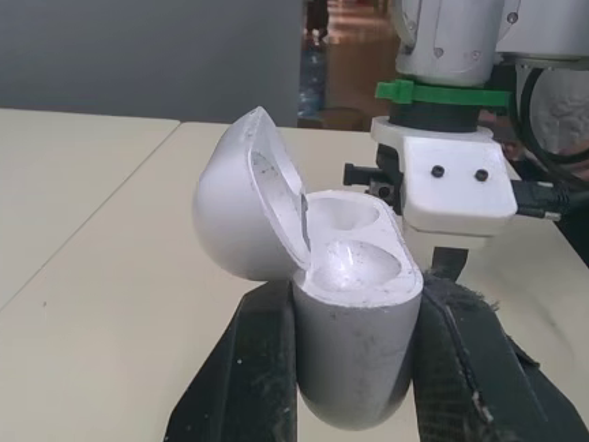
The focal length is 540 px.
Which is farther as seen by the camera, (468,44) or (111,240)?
(111,240)

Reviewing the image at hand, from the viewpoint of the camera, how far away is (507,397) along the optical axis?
6.1cm

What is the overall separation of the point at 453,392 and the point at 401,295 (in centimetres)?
1.7

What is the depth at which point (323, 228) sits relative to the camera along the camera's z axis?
0.10 m

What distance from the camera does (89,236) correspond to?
401 millimetres

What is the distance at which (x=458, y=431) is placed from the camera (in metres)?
0.07

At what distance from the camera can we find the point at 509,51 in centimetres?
26.7

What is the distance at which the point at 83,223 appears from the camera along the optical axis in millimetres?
422

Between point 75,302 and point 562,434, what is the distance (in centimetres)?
31.7

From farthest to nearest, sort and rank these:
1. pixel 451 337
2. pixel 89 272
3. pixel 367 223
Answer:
pixel 89 272 > pixel 367 223 > pixel 451 337

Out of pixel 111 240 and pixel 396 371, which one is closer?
pixel 396 371

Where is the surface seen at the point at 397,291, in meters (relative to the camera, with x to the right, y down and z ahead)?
(0.015, 0.010, 0.080)

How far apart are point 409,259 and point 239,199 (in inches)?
1.18

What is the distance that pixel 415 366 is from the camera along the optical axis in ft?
0.28

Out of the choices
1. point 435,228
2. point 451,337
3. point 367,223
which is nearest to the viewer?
point 451,337

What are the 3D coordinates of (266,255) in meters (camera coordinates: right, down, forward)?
(-0.004, 0.005, 0.085)

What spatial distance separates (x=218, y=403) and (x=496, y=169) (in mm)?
223

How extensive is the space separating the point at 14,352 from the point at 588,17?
34.3cm

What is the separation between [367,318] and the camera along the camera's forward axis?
0.255 ft

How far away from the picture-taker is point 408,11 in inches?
10.12

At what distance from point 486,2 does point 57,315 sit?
0.28 m

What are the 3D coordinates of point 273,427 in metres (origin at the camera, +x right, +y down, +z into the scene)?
(-0.002, 0.023, 0.060)

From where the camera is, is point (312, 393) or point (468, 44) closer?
point (312, 393)
